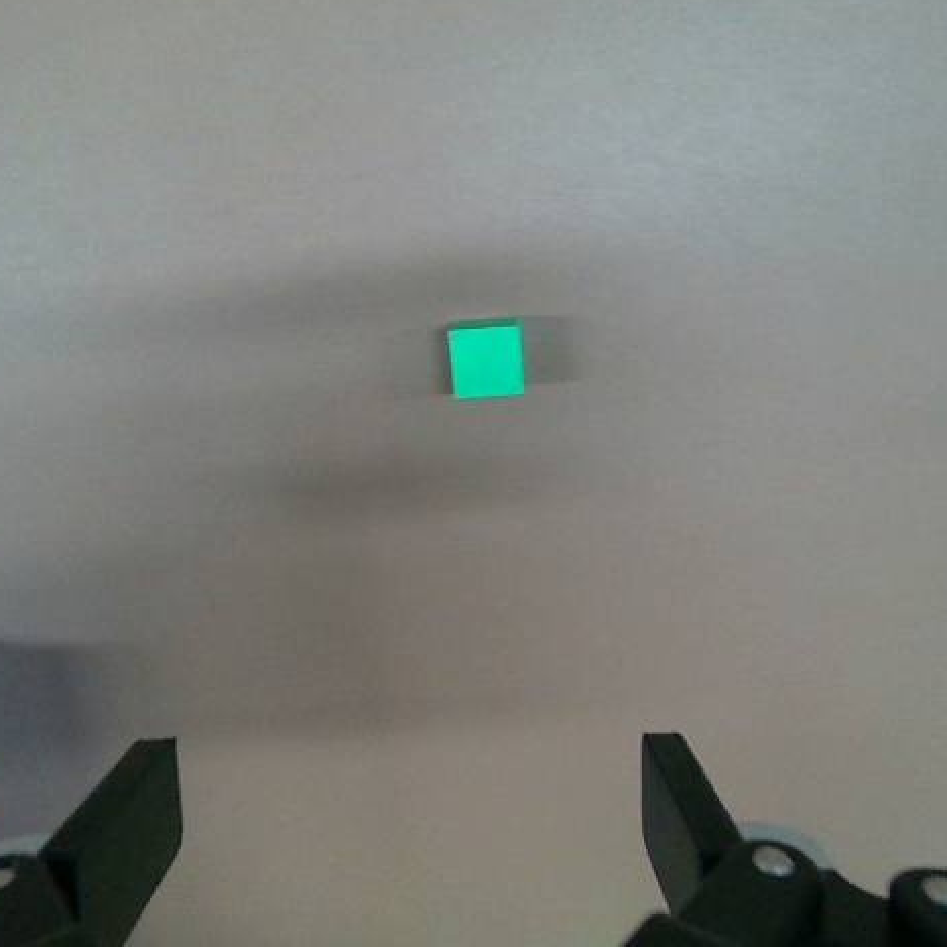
<question>Is the pointing axis of your fingers within 5 centimeters of the green cube at pixel x=484, y=348?
A) No
B) Yes</question>
<answer>A) No</answer>
